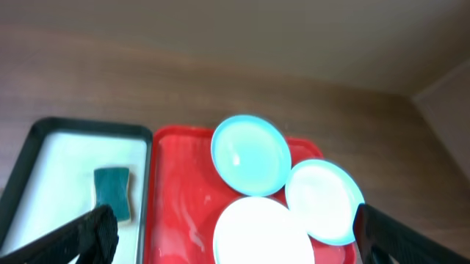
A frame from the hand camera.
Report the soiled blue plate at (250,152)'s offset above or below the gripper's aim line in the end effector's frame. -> down by 201 millimetres
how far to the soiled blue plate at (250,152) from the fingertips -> 436 millimetres
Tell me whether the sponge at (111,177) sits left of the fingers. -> yep
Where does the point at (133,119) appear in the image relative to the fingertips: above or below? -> above
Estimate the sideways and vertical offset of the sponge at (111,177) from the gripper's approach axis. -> left by 199 millimetres, down by 161 millimetres
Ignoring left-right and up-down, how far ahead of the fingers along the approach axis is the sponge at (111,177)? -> 241 millimetres
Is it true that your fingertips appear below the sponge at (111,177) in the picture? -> yep
